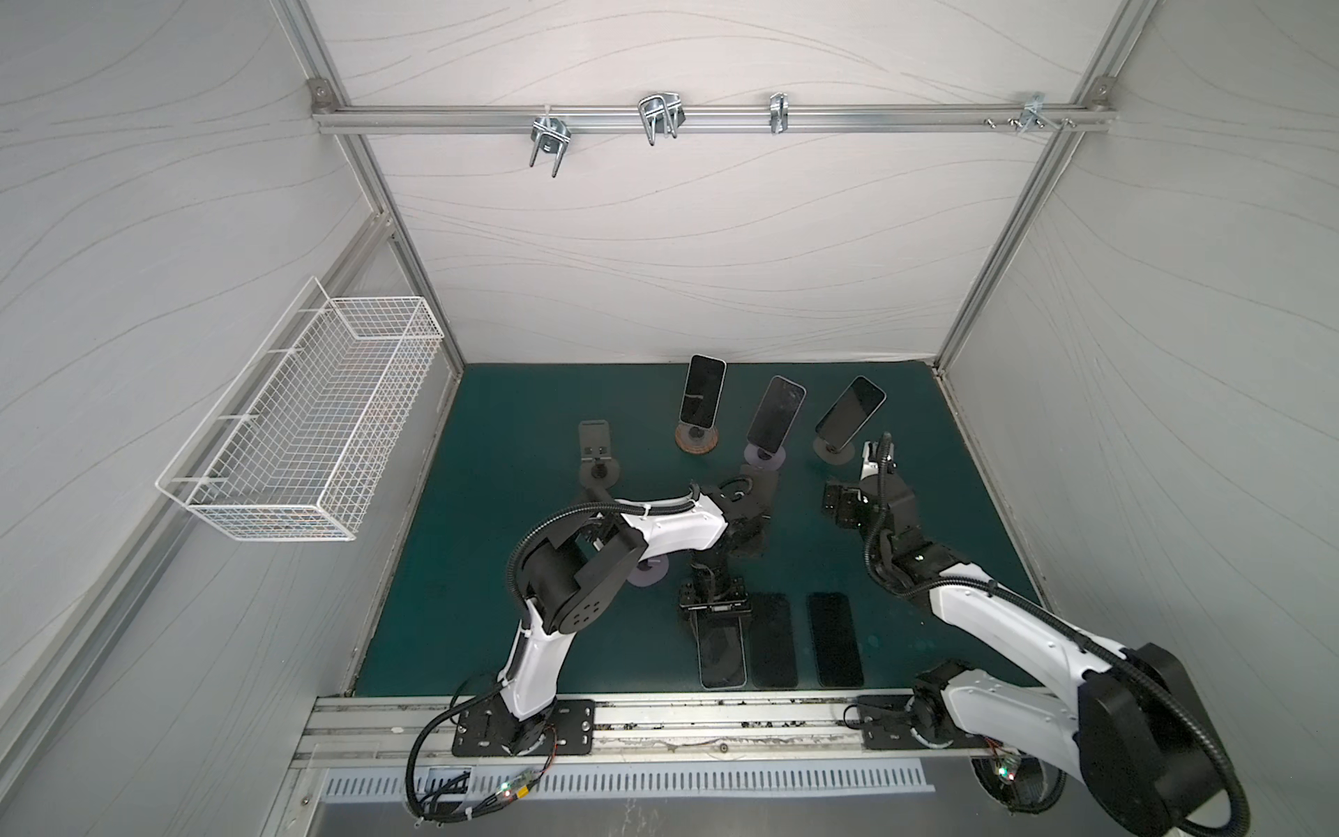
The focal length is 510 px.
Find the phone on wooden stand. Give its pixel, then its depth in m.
(709, 371), 1.008 m
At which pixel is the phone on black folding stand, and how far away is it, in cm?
(837, 655), 81.6 cm
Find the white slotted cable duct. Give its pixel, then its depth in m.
(810, 778), 0.714 m
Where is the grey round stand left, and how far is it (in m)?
(598, 471), 1.058 m
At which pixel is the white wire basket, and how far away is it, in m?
(298, 439), 0.701 m
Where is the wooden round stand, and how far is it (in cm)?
(694, 441), 110.1 cm
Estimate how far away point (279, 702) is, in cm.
70.3
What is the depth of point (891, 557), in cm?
66.0
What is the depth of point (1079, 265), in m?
0.872
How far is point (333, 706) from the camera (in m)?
0.779
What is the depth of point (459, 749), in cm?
73.5
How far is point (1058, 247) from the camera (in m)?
0.916
